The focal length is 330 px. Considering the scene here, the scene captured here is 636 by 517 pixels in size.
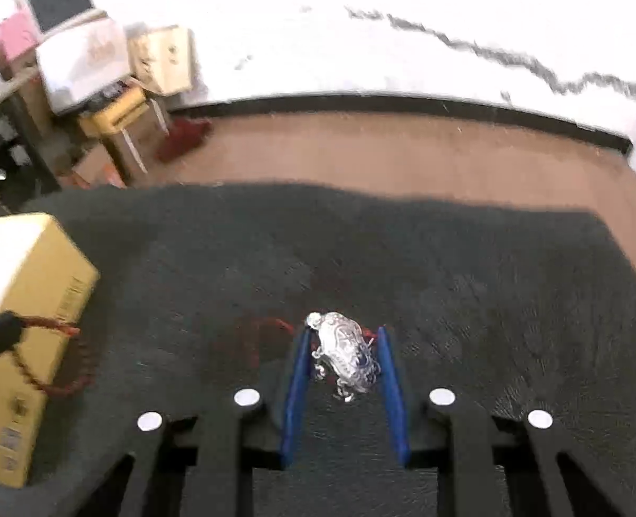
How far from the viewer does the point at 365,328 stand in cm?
26.5

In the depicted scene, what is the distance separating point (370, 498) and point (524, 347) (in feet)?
0.57

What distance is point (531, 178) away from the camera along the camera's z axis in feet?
3.32

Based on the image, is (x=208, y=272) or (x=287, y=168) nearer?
(x=208, y=272)

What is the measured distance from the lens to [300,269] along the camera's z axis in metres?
0.31

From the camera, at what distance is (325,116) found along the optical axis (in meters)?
1.44

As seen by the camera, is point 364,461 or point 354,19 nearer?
point 364,461

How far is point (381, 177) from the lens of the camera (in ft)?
3.64

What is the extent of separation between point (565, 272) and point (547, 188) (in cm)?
96.4

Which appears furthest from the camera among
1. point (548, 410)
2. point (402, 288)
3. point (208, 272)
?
point (208, 272)

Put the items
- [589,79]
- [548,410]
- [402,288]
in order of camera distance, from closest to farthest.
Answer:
1. [548,410]
2. [402,288]
3. [589,79]

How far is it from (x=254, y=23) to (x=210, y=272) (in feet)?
4.53

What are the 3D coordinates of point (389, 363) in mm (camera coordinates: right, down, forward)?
(23, 34, 99)

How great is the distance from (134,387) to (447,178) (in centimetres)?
110.4

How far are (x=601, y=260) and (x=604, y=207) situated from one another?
1.00 m

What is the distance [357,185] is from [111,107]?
109.3 centimetres

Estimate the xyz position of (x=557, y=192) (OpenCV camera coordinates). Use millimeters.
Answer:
(888, -250, 951)

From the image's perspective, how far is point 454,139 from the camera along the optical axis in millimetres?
1208

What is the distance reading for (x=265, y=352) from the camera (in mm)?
264

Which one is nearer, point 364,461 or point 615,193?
point 364,461

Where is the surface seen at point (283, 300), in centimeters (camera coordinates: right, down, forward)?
(-3.2, 3.8, 29.4)

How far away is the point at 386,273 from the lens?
11.66 inches

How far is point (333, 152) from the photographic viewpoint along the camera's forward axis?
4.071ft
